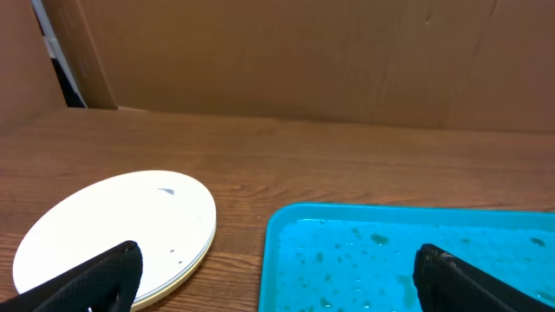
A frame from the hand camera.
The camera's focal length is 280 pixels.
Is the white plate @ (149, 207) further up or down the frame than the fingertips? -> The white plate @ (149, 207) is further up in the frame.
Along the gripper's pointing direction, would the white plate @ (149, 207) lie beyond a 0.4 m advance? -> Nope
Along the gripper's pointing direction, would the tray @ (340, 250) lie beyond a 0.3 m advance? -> Nope
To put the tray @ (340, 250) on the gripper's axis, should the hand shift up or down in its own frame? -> To aim directly at the tray @ (340, 250), the end effector must shift, in its own frame, down.
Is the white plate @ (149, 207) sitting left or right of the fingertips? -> Left for the white plate @ (149, 207).
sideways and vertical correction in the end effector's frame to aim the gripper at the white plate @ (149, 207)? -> It's 6.0 in left and 5.1 in down in the gripper's frame.
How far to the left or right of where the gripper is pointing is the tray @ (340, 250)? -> Should be 2.6 in right.
